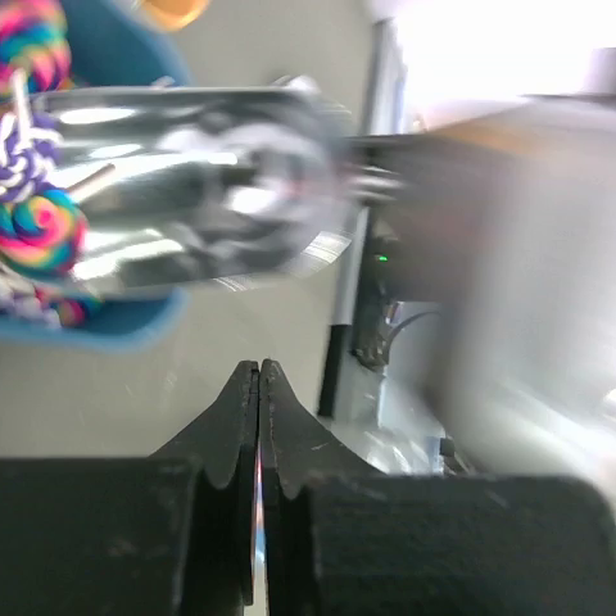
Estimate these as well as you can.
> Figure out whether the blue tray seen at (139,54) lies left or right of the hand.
Left
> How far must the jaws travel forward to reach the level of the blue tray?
9.8 centimetres
